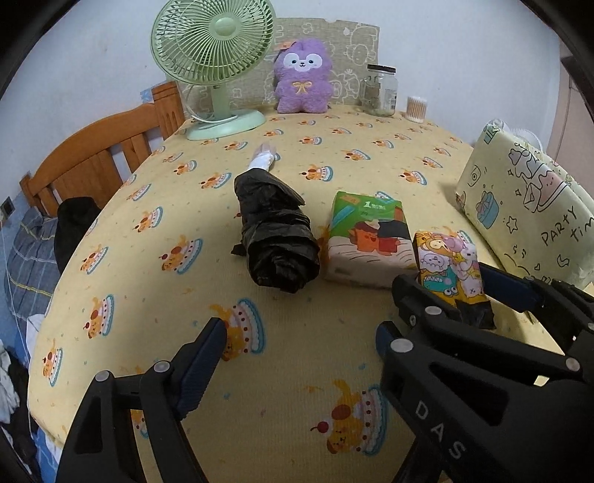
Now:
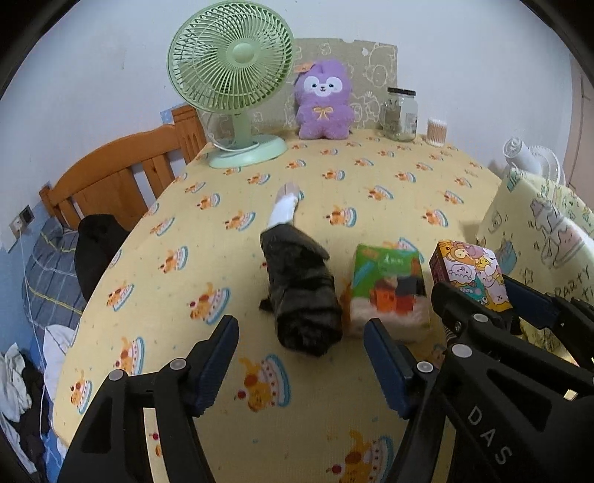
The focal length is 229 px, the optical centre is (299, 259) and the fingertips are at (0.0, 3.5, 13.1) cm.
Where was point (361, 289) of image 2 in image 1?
[340, 230]
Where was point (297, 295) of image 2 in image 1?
[271, 227]
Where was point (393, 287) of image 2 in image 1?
[375, 229]
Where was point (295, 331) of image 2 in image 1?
[267, 261]
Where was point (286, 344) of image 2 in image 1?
[259, 279]
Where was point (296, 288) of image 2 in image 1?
[269, 222]
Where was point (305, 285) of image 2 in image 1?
[279, 220]
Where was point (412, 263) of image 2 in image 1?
[394, 210]
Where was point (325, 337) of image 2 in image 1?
[301, 269]
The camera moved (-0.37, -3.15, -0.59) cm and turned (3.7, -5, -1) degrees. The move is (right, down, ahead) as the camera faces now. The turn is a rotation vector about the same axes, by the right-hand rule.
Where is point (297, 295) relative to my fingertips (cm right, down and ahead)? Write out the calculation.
Same point in image 1: (271, 227)
Lens distortion: small
Corrected for the turn = (271, 227) rotated by (-3.7, 5, 1) degrees = (292, 242)
Parallax in y = 242 - 295 = -53 px
Pixels from centre = 242 - 259 = -17 px
Depth = (focal length * move down - pixels from centre * move ahead) / parallax = (229 * (-3.15) - (-17) * (-0.59)) / (-53) = (-721.35 - 10.03) / (-53) = -731.38 / (-53) = 13.8 cm
Right of the camera = (x - centre x) * depth / focal length = (297 - 299) * 13.8 / 229 = -0.1 cm
Down from the camera = (y - centre y) * depth / focal length = (295 - 259) * 13.8 / 229 = 2.2 cm
From the fingertips = (right, down, depth) - fingertips = (-0.1, 2.2, 13.8) - (0.0, 3.5, 13.1) = (-0.1, -1.3, 0.7) cm
Between the fingers? maybe
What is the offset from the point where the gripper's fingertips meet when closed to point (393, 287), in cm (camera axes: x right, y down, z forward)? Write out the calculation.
Same point in image 1: (375, 229)
Lens distortion: too large to triangulate
Depth by eye: about 14.4 cm
Right of the camera: about 6.3 cm
Down from the camera: about 1.8 cm
From the fingertips = (right, down, depth) - fingertips = (6.3, 1.8, 14.4) - (0.0, 3.5, 13.1) = (6.3, -1.7, 1.3) cm
Between the fingers? no
